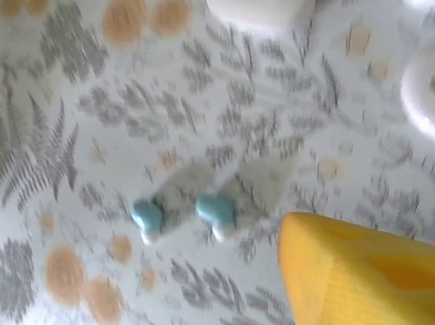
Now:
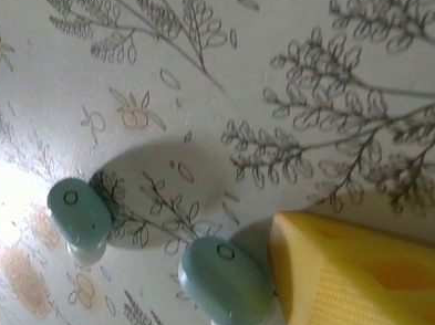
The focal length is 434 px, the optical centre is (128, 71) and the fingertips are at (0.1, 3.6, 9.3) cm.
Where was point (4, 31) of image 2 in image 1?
[102, 146]
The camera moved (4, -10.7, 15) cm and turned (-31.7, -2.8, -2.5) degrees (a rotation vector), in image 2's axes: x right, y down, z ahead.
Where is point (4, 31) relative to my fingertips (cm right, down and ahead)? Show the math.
In image 1: (102, 146)
Lens distortion: small
Corrected for the turn = (102, 146) rotated by (31.7, 2.8, 2.5) degrees = (125, -104)
Shift in y = -104 - 31 = -135 px
Pixels from centre = -104 - 71 = -175 px
Depth = (focal length × move down - pixels from centre × move ahead) / shift = (434 × (-10.7) - (-175) × 15) / (-135) = (-4643.8 - (-2625)) / (-135) = -2018.8 / (-135) = 15.0 cm
Right of the camera = (x - centre x) × depth / focal length = (4 - 128) × 15.0 / 434 = -4.3 cm
Down from the camera = (y - centre y) × depth / focal length = (31 - 71) × 15.0 / 434 = -1.4 cm
Offset = (right, down, depth) - fingertips = (-4.3, -1.4, 15.0) - (0.1, 3.6, 9.3) = (-4.4, -5.0, 5.7) cm
Would closing now pinch that exact spot? no
